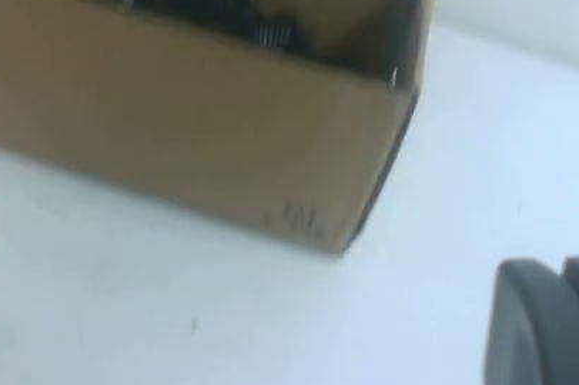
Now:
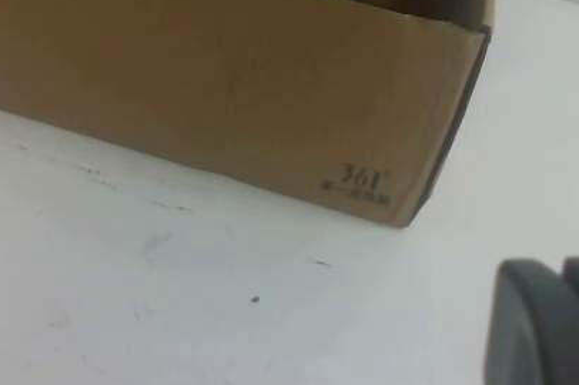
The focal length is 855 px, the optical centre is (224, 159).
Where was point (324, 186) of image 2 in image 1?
[265, 219]
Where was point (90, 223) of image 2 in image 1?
[40, 248]
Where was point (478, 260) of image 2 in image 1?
[407, 293]
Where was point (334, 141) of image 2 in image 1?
[277, 177]
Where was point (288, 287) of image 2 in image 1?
[228, 316]
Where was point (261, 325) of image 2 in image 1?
[200, 353]
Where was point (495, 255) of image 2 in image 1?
[423, 289]
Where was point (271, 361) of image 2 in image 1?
out of view
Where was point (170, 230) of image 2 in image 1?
[117, 257]
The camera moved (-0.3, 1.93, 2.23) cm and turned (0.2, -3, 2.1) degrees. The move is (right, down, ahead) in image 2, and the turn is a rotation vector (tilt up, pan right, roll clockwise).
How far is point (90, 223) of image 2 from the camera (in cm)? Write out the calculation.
Match in image 1: (40, 248)
Lens distortion: small
Without the rotation = (40, 248) rotated by (-0.2, 3, -2.1) degrees = (90, 256)
Disparity in y = 256 - 223 = 33 px
Pixels from centre = 256 - 159 = 97 px
Depth = (focal length * move down - pixels from centre * move ahead) / disparity = (855 * 1.93 - 97 * 2.23) / 33 = (1650.15 - 216.31) / 33 = 1433.84 / 33 = 43.4 cm
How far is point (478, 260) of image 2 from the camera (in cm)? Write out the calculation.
Match in image 1: (407, 293)
Lens distortion: small
Without the rotation = (407, 293) rotated by (-0.2, 3, -2.1) degrees = (459, 290)
Disparity in y = 290 - 260 = 30 px
Pixels from centre = 290 - 159 = 131 px
Depth = (focal length * move down - pixels from centre * move ahead) / disparity = (855 * 1.93 - 131 * 2.23) / 30 = (1650.15 - 292.13) / 30 = 1358.02 / 30 = 45.3 cm
